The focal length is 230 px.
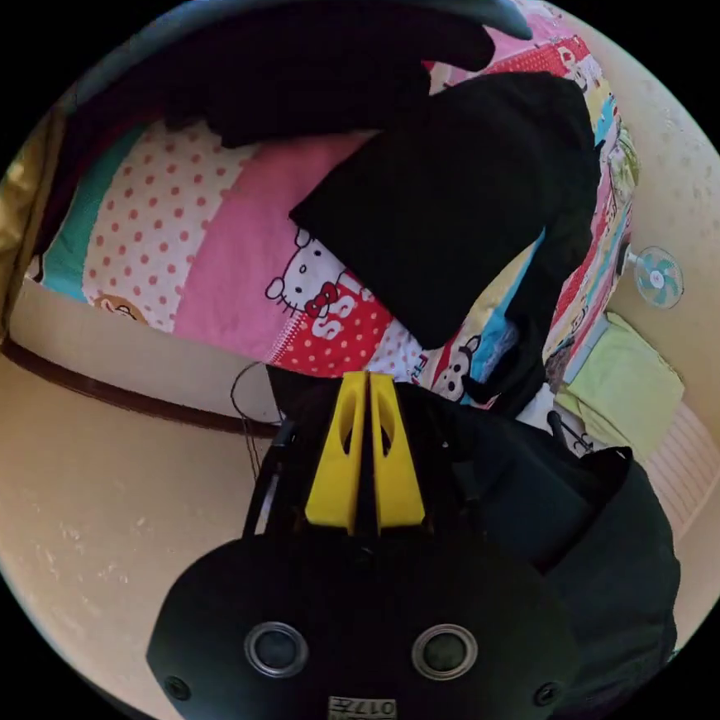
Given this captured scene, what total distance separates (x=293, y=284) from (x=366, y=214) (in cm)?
10.8

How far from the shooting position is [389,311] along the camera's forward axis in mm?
304

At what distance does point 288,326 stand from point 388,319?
13.3 centimetres

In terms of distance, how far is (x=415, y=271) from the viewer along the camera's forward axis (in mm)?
283

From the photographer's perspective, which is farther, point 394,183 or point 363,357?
point 363,357

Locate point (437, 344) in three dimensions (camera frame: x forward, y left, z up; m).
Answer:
(0.366, -0.127, 0.027)

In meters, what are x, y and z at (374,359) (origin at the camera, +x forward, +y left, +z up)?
(0.335, -0.020, 0.001)

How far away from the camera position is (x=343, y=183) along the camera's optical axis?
19.6 centimetres

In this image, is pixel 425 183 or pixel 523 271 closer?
pixel 425 183

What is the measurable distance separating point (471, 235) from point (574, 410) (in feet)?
8.422

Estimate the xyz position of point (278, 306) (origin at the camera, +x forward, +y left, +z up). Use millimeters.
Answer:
(241, 88, 59)

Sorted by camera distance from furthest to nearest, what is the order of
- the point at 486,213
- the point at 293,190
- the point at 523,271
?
the point at 523,271 > the point at 486,213 > the point at 293,190

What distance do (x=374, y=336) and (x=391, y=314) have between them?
0.037m

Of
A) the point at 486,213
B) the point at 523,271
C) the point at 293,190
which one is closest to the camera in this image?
the point at 293,190

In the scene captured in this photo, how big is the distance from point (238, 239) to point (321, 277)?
95 mm

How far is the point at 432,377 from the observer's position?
42.5cm

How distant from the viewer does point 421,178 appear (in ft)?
0.718

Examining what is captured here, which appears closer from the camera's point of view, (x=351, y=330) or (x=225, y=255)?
(x=225, y=255)

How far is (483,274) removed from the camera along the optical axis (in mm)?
350

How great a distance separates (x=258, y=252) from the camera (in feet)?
0.665

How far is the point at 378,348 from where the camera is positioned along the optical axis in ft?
1.078

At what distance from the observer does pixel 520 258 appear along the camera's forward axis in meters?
0.389

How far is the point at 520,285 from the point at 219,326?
22.53 inches
